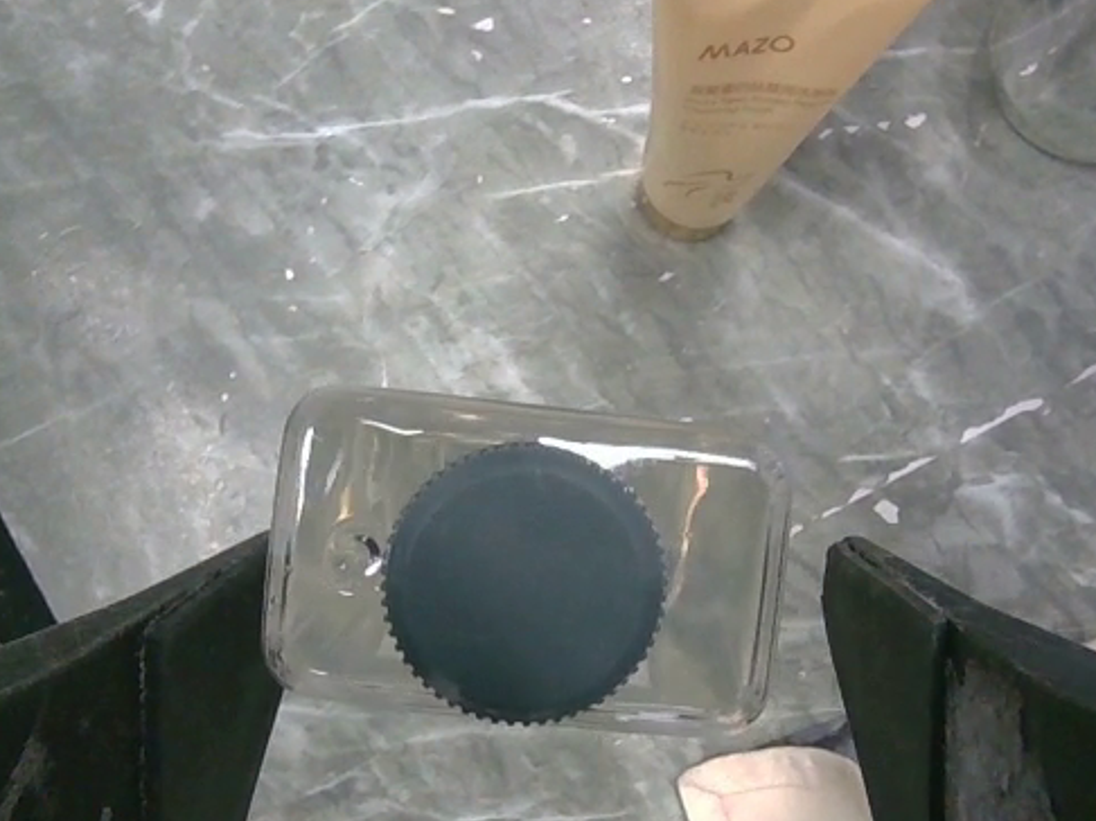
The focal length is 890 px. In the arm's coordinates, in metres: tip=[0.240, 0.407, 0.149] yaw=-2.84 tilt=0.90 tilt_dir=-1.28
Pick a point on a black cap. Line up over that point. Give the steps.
Black cap: at (526, 562)
Spot straight below the gripper: (578, 544)
Error right in the picture ≈ -0.005 m
Error up in the picture ≈ 0.004 m
Picture right, in the arm's axes = (cos(yaw), sin(yaw)) = (cos(-2.84), sin(-2.84)) = (-0.955, -0.297)
Picture up, in the arm's axes = (-sin(yaw), cos(yaw)) = (0.297, -0.955)
Move = error right · picture right + error up · picture up = -0.005 · (-0.955, -0.297) + 0.004 · (0.297, -0.955) = (0.006, -0.002) m
New position = tip + move = (0.240, 0.407) + (0.006, -0.002) = (0.246, 0.405) m
Distance to move = √(0.006² + (-0.002)²) = 0.006 m
Lined up before moving (within 0.02 m)? 0.006 < 0.02, so yes
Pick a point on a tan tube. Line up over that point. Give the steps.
Tan tube: at (767, 34)
Spot straight below the gripper: (578, 544)
Error right in the picture ≈ 0.036 m
Error up in the picture ≈ 0.095 m
Picture right, in the arm's axes = (cos(yaw), sin(yaw)) = (cos(-2.84), sin(-2.84)) = (-0.955, -0.297)
Picture up, in the arm's axes = (-sin(yaw), cos(yaw)) = (0.297, -0.955)
Move = error right · picture right + error up · picture up = 0.036 · (-0.955, -0.297) + 0.095 · (0.297, -0.955) = (-0.006, -0.101) m
New position = tip + move = (0.240, 0.407) + (-0.006, -0.101) = (0.234, 0.306) m
Distance to move = √((-0.006)² + (-0.101)²) = 0.101 m
Lined up before moving (within 0.02 m)? 0.101 ≥ 0.02, so no
